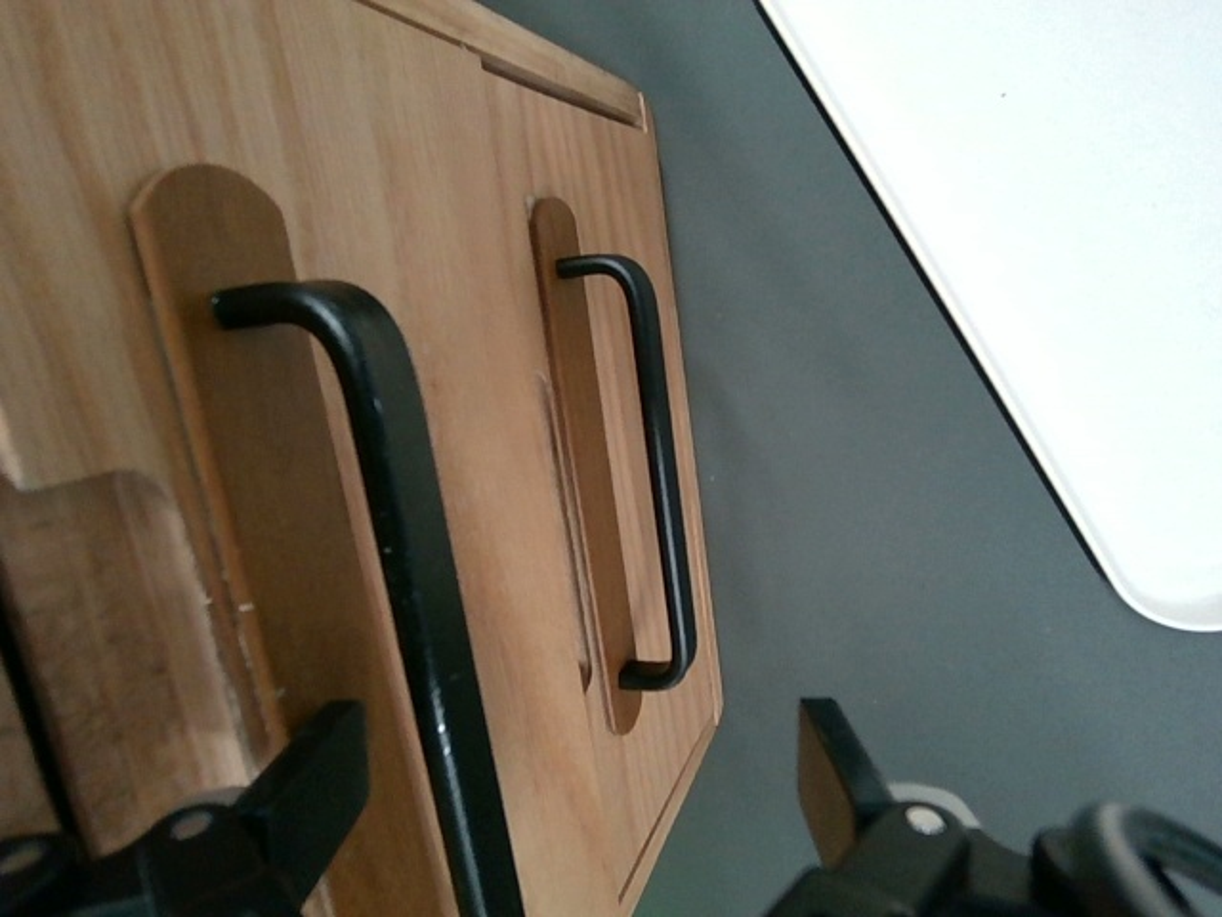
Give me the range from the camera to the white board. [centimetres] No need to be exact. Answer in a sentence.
It's about 31 cm away.

